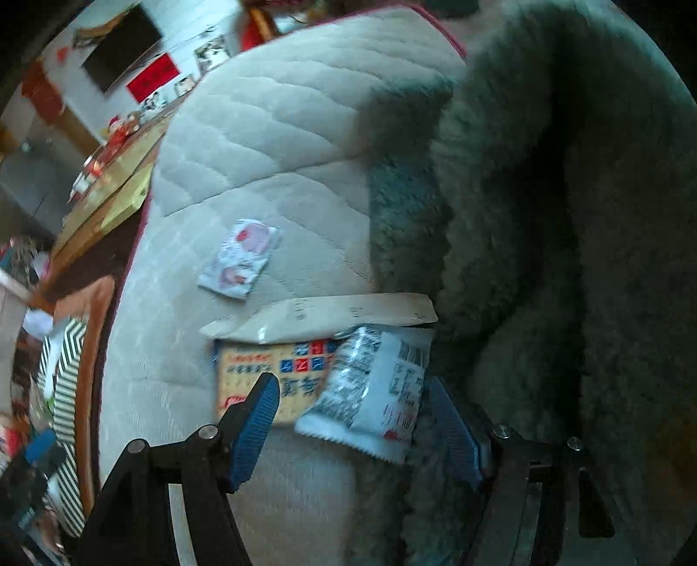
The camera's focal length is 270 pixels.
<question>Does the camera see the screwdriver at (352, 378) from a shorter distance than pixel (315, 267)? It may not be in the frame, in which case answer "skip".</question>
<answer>skip</answer>
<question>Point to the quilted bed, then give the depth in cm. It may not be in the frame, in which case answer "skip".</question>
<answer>(270, 144), 26.1 cm</answer>
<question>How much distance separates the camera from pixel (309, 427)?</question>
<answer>approximately 12.4 cm</answer>
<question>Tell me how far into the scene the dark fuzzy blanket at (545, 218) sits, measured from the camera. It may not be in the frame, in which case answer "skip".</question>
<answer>approximately 10.5 cm</answer>
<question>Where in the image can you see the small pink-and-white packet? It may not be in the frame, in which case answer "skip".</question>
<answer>(240, 259)</answer>
